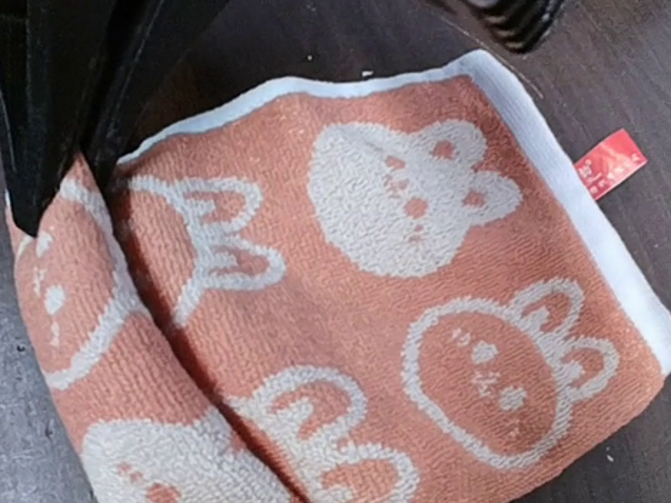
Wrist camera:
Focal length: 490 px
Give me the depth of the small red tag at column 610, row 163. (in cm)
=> Roughly 16.9 cm from the viewpoint.
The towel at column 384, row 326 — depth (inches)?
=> The depth is 4.8 in.
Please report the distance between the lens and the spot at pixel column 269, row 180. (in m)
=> Around 0.133 m.
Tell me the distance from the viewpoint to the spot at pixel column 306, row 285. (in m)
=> Around 0.123 m.
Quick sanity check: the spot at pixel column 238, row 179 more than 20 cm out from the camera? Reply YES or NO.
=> NO
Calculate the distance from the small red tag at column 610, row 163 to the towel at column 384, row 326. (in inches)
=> Approximately 4.7 in.
